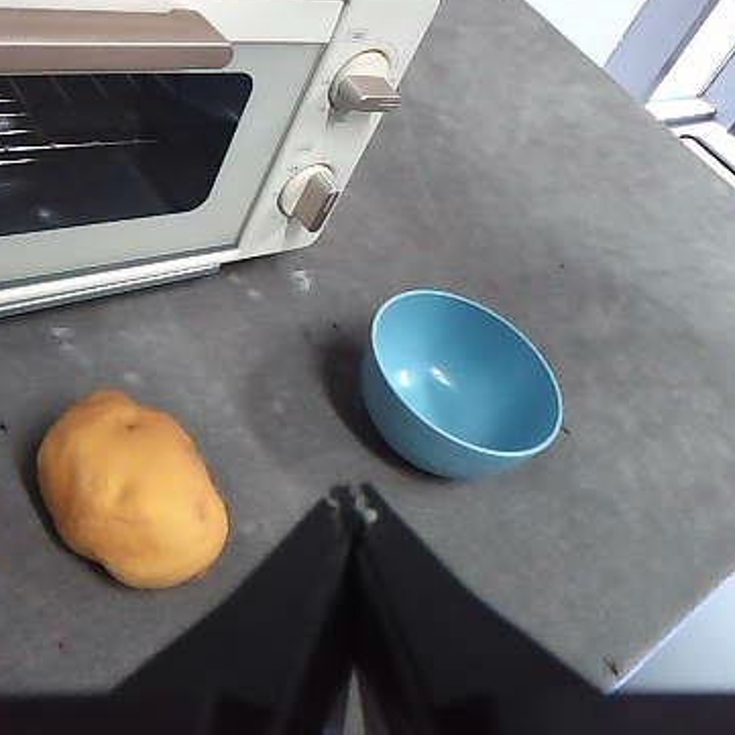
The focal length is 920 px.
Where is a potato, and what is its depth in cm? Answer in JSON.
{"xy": [129, 487], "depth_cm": 37.7}
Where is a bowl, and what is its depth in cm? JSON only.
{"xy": [459, 381], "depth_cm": 56.9}
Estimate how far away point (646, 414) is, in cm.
65.4
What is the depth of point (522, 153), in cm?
85.6
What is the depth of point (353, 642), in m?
0.115
